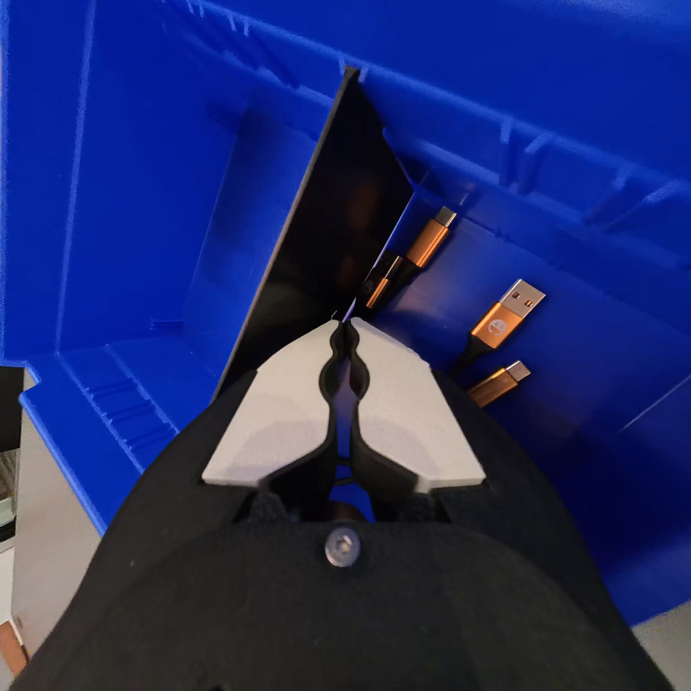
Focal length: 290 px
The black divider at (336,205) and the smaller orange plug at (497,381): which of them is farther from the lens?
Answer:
the smaller orange plug
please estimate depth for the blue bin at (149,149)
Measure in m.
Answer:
around 0.160 m
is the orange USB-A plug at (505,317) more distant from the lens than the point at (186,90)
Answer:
no
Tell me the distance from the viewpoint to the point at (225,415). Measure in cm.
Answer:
around 7.9 cm
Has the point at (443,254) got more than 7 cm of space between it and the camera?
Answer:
yes
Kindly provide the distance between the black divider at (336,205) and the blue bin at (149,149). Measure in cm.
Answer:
around 13.8 cm
